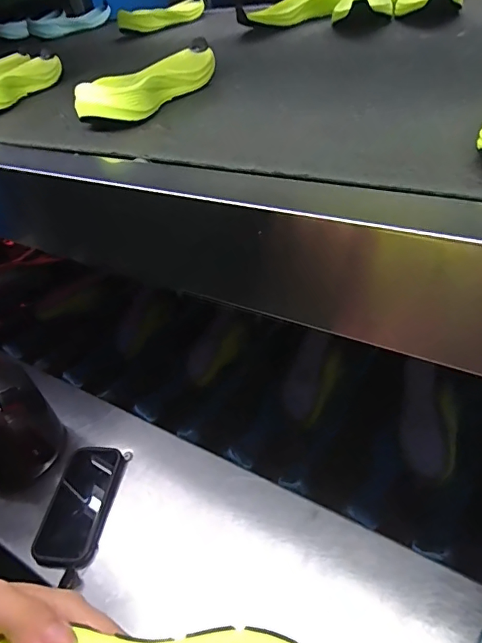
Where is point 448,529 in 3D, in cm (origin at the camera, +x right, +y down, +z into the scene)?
(26.4, 26.4, 56.4)

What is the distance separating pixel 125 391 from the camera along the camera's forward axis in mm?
815

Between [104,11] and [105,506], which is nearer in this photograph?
[105,506]

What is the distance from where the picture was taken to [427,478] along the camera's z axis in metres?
0.611

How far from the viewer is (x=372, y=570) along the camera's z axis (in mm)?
497

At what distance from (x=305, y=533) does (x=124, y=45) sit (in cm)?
89.2

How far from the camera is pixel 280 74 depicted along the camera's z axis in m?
0.504

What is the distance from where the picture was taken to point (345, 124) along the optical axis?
1.315 feet

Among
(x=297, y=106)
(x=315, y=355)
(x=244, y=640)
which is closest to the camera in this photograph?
(x=244, y=640)

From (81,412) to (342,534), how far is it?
17.73 inches

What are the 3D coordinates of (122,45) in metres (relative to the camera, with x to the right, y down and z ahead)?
(-0.223, -0.521, 0.838)

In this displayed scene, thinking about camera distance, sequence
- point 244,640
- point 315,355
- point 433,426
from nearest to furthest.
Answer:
point 244,640
point 433,426
point 315,355

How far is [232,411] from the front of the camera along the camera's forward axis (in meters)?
0.752

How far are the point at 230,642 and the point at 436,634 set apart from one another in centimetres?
35.4

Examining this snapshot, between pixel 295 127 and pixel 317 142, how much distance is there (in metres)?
0.036

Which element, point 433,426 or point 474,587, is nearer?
point 474,587

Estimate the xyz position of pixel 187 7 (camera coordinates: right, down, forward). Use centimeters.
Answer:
(-11.0, -64.4, 91.1)

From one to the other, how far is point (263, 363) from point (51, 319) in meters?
0.494

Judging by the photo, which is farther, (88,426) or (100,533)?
(88,426)

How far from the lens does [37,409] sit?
0.702 meters

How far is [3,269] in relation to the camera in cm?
109.8

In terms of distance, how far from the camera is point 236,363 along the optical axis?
31.64 inches

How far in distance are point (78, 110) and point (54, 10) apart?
3.330 feet
